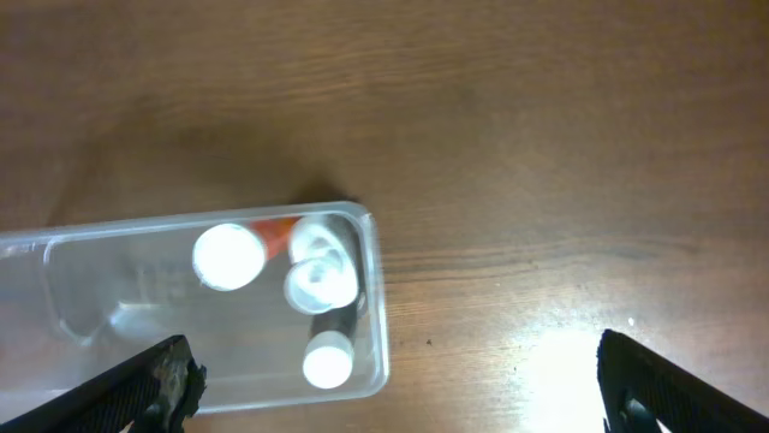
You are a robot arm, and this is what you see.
If the photo were mistakenly rotated 180 degrees and then flipped left-to-right, which side of centre would the container at (105, 292) be on, left or right?
=> Left.
Is the claim 'the container at (105, 292) is not on the right side of the photo' correct?
=> Yes.
